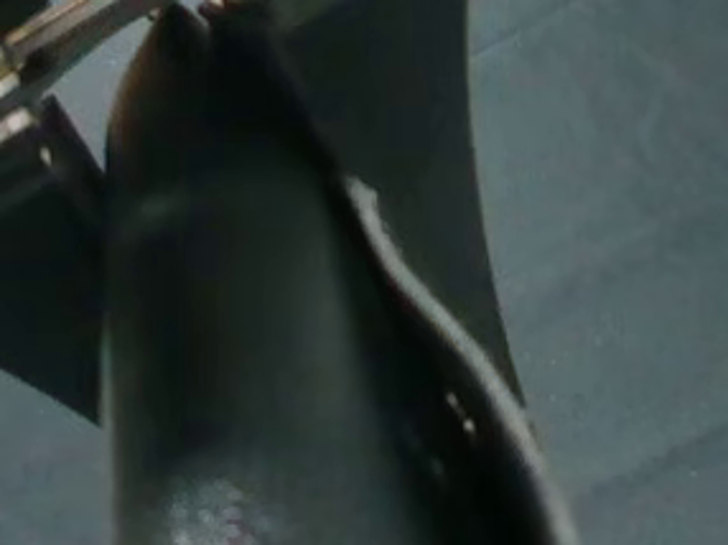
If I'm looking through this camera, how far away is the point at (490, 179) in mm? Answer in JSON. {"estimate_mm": 534}
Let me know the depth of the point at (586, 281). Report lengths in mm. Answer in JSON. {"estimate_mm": 488}
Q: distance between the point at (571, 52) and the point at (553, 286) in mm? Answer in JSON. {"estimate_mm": 123}
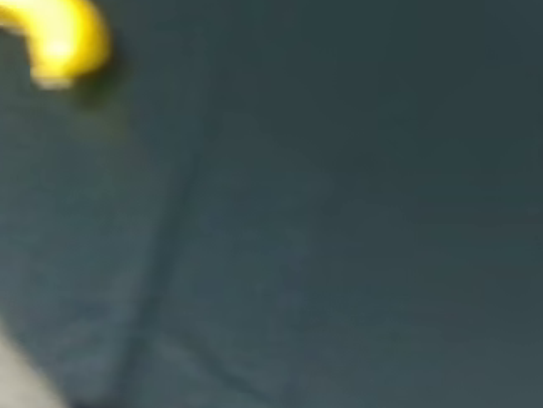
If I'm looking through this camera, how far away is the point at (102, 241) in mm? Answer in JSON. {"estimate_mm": 510}
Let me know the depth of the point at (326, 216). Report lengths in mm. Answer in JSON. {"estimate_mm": 490}
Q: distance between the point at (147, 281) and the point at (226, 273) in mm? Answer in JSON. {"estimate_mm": 39}
